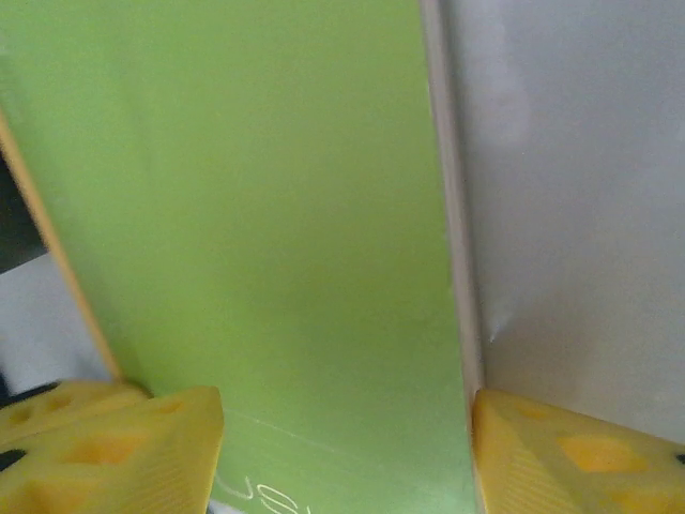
### What's the camera's distance to the spot at pixel (102,108)?
a. 0.112 m
b. 0.159 m
a.

### Who's closer to the camera, the spot at pixel (621,423) or the spot at pixel (91,252)?
a. the spot at pixel (621,423)
b. the spot at pixel (91,252)
a.

### Of the spot at pixel (217,406) and the spot at pixel (344,477), which lies nearer to the camera?
a. the spot at pixel (344,477)
b. the spot at pixel (217,406)
b.

### From the camera's point of view, is the spot at pixel (82,267) more than 0.36 m away?
a. Yes
b. No
b.

### Need depth of the spot at pixel (199,331) from the camera.
a. 0.072 m
b. 0.235 m
c. 0.130 m
d. 0.040 m
c.

### Can you estimate how far the spot at pixel (102,108) is from the spot at pixel (199,331)?
a. 0.034 m
b. 0.283 m
c. 0.140 m
d. 0.069 m
d.

